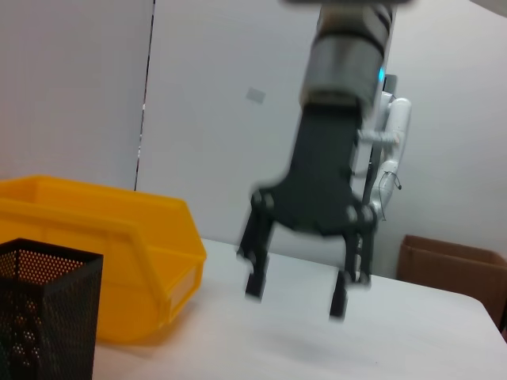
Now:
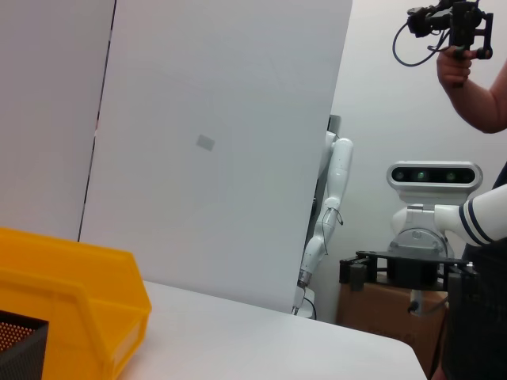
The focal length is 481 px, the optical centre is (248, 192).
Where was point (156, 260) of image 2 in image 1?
[210, 218]
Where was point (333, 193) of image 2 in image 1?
[390, 156]
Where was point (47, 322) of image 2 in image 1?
[101, 255]
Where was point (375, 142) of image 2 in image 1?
[434, 102]
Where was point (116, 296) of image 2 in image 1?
[171, 243]
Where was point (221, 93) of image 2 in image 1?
[270, 41]
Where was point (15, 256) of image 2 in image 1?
[72, 206]
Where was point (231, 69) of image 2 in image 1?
[281, 14]
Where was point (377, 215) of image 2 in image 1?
[438, 180]
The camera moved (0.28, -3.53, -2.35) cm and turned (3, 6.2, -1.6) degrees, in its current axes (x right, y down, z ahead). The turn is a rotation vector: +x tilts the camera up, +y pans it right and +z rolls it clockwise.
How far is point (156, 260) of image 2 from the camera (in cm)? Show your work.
Same point in image 1: (210, 218)
Lens distortion: small
Without the rotation = (210, 218) rotated by (-3, -6.2, 1.6) degrees = (156, 242)
Parallax in y = 242 - 260 = -18 px
Pixels from centre = 242 - 192 = 50 px
Depth = (focal length * move down - pixels from centre * move ahead) / parallax = (481 * (-3.53) - 50 * (-2.35)) / (-18) = (-1697.93 - (-117.5)) / (-18) = -1580.43 / (-18) = 87.8 cm
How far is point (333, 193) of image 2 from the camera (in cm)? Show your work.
Same point in image 1: (390, 156)
Lens distortion: small
Without the rotation = (390, 156) rotated by (-3, -6.2, 1.6) degrees = (335, 185)
Parallax in y = 185 - 193 = -8 px, too small to triangulate
Estimated depth ~ 231.2 cm
